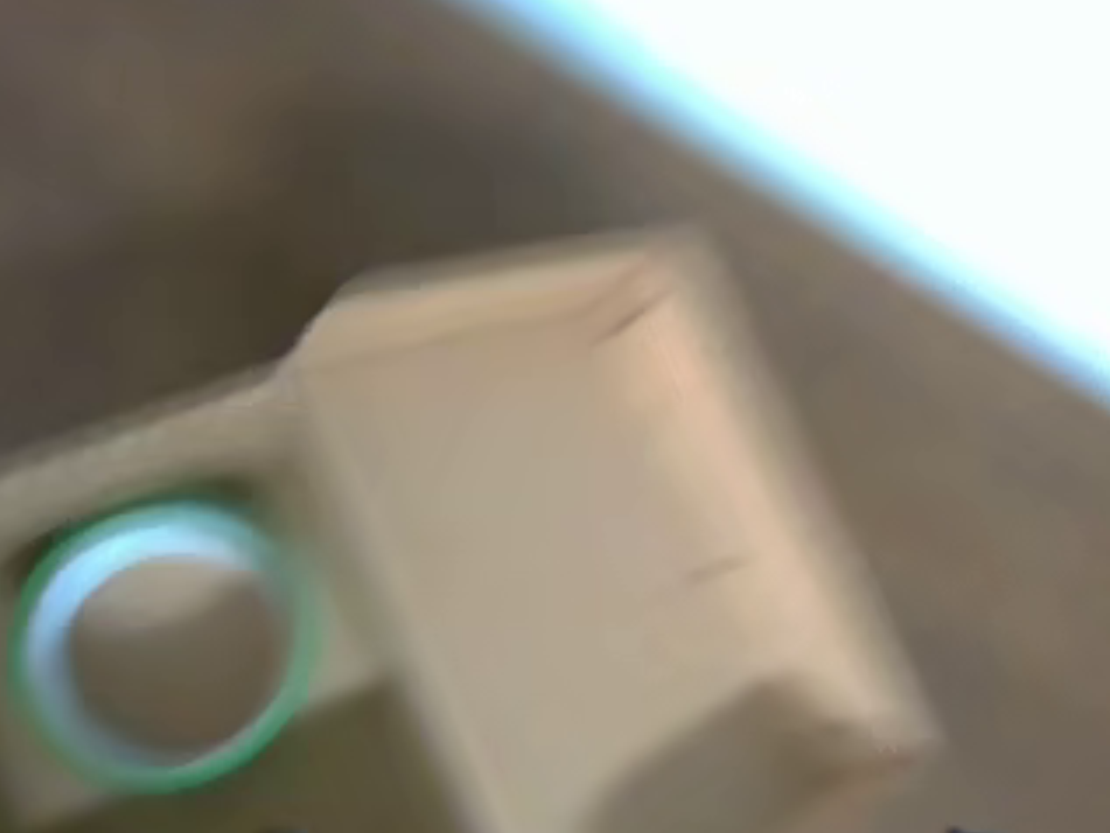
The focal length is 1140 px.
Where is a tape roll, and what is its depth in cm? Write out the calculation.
Position in the image: (166, 530)
Opposite edges: (56, 749), (267, 539)
Size in the image = sqrt((267 - 56)**2 + (749 - 539)**2) = 298 px
True size ~ 9.9 cm
Depth = focal length * true size / size in the image = 1140 * 9.9 / 298 = 37.9 cm
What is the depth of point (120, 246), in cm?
43.6
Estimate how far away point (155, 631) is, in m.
0.407
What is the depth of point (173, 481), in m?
0.414
